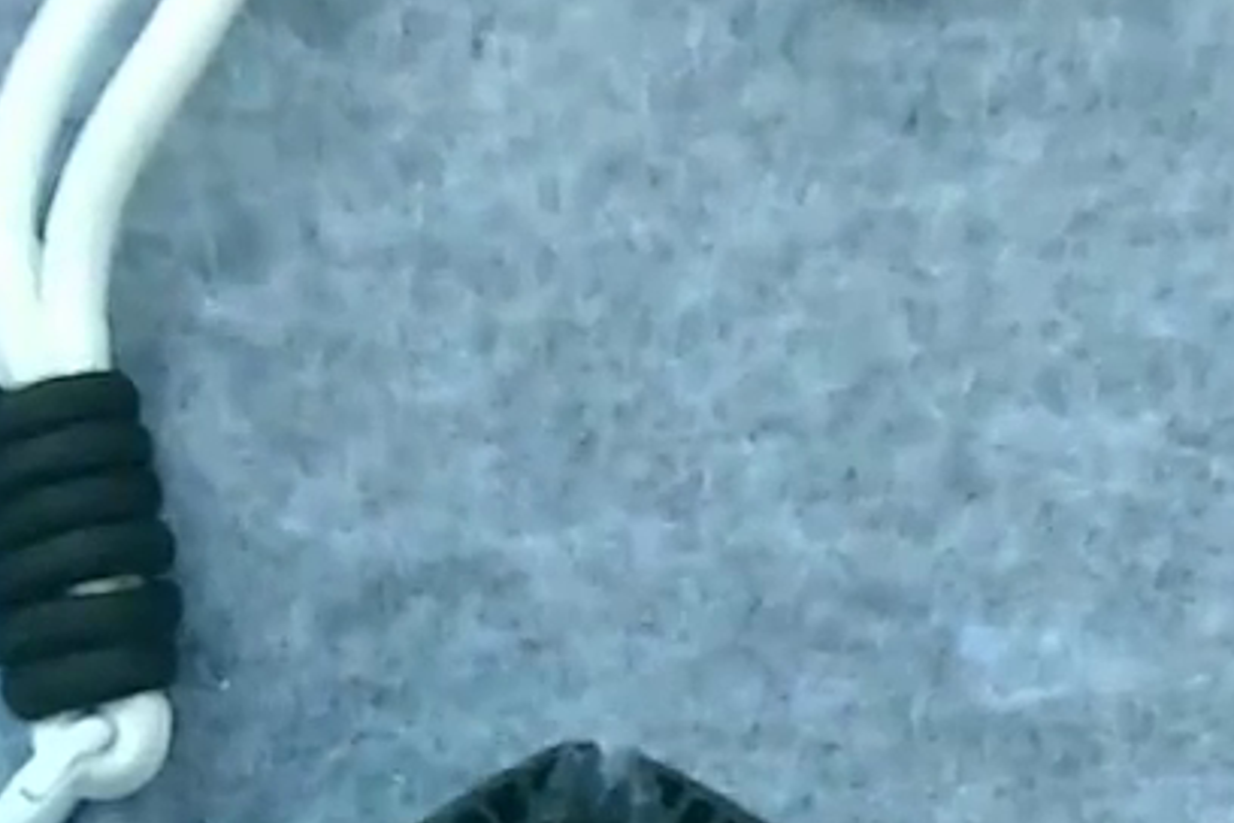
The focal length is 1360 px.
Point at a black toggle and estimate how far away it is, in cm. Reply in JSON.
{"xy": [55, 452], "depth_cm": 12.8}
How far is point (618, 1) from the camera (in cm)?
14.5
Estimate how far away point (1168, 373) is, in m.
0.138
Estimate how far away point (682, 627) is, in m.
0.136
